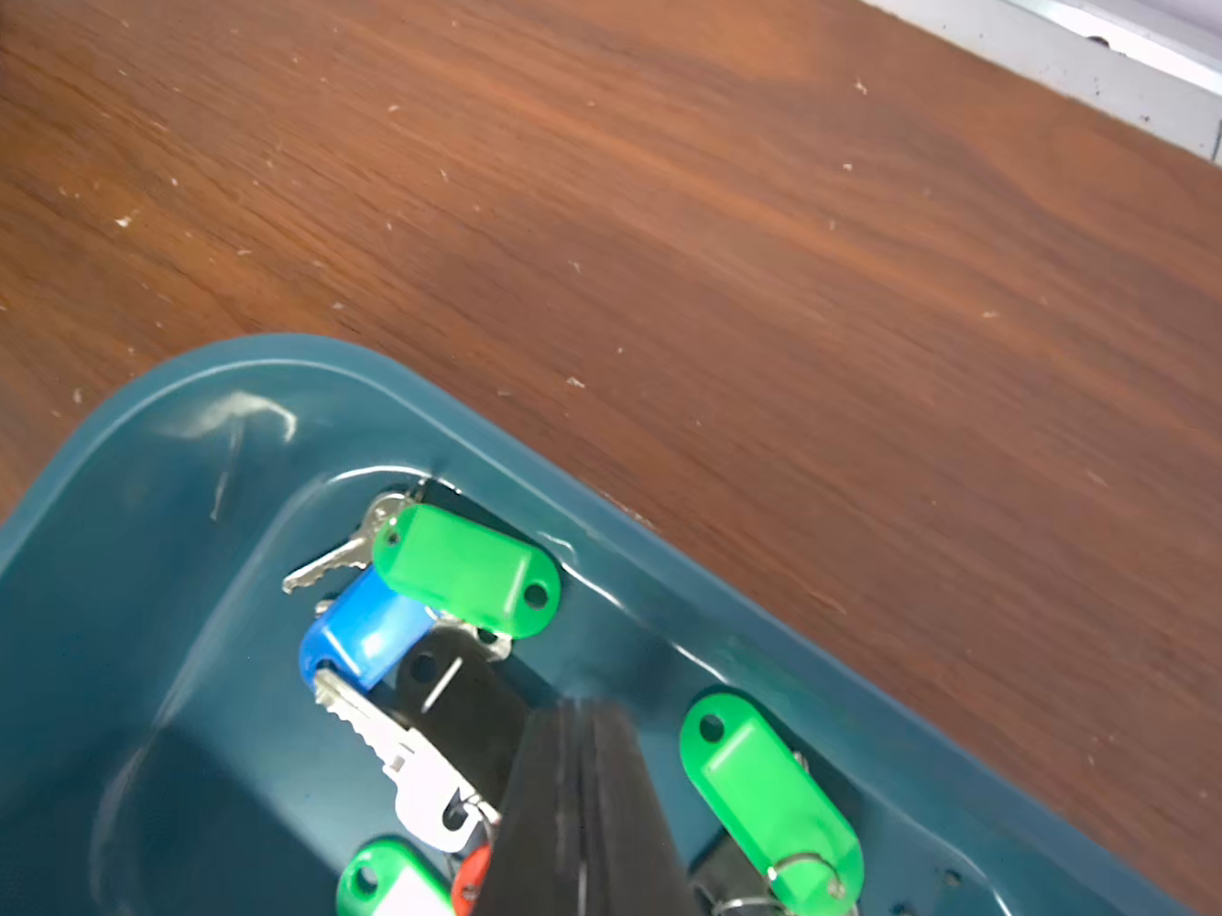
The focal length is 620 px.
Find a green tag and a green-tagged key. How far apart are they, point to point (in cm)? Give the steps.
Green tag: at (392, 900), depth ≈ 15.1 cm
Green-tagged key: at (765, 797), depth ≈ 14.6 cm
Gap in the image plane ≈ 9.4 cm
Depth gap = 15.1 - 14.6 = 0.5 cm
Total distance = √(gap in the image plane² + depth gap²) = √(9.4² + 0.5²) = 9.4 cm
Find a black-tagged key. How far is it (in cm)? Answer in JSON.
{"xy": [460, 705], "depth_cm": 15.8}
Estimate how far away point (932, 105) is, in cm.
19.0
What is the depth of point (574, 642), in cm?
16.3
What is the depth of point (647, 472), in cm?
17.2
